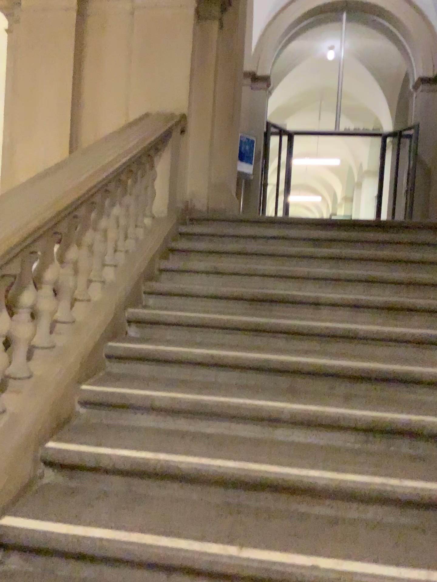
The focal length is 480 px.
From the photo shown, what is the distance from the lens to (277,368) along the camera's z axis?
2.52m

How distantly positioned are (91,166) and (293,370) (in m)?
1.56

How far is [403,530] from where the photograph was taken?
5.70 ft

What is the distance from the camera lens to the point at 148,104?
14.1 feet

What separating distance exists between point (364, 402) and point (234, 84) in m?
3.44

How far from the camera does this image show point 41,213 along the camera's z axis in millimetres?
1943

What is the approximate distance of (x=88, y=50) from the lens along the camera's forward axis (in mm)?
4418

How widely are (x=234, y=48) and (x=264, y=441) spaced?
151 inches

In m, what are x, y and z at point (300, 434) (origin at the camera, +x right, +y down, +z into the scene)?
(0.36, 0.64, 2.12)

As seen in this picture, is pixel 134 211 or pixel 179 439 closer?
pixel 179 439

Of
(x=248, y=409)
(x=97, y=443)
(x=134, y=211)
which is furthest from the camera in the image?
(x=134, y=211)

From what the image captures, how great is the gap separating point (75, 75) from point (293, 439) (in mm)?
3890

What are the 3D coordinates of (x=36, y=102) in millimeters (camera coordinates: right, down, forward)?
(-1652, -1690, 4348)

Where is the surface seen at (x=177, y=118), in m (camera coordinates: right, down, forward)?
(-0.35, -1.45, 4.07)

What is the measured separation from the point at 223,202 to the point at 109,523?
333cm

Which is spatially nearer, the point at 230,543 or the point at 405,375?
the point at 230,543

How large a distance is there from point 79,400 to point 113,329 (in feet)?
1.87

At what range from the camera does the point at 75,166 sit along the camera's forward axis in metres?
2.64

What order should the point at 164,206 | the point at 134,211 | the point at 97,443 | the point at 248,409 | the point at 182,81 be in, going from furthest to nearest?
the point at 182,81, the point at 164,206, the point at 134,211, the point at 248,409, the point at 97,443

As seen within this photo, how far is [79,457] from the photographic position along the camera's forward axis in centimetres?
193

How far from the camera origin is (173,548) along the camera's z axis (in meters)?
1.55

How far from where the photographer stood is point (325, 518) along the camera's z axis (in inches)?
70.4

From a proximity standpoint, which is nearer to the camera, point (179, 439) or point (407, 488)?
point (407, 488)
